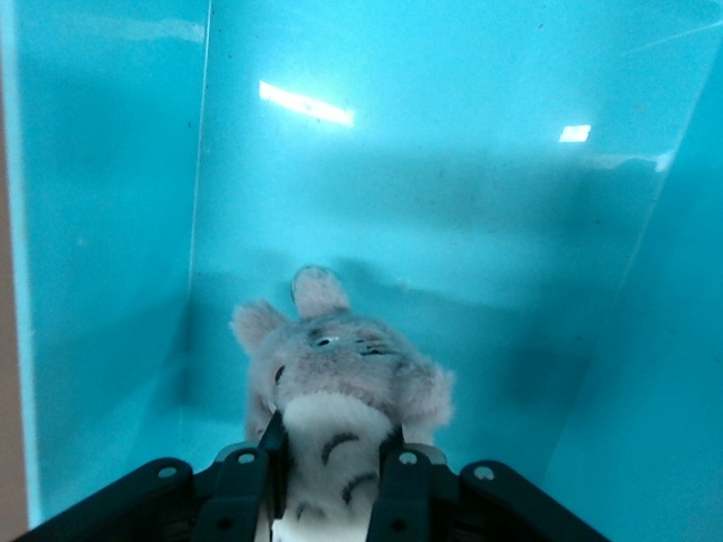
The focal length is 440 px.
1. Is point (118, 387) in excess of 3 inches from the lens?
Yes
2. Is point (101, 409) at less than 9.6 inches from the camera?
Yes
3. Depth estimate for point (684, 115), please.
Close to 7.7 inches.
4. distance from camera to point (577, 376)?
I'd estimate 9.4 inches.
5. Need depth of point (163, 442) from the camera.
Depth: 9.1 inches.
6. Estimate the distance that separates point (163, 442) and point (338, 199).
About 6.2 inches, straight-line.
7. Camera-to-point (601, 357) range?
Somewhere near 9.1 inches.
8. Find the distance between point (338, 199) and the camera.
I'd estimate 8.3 inches.
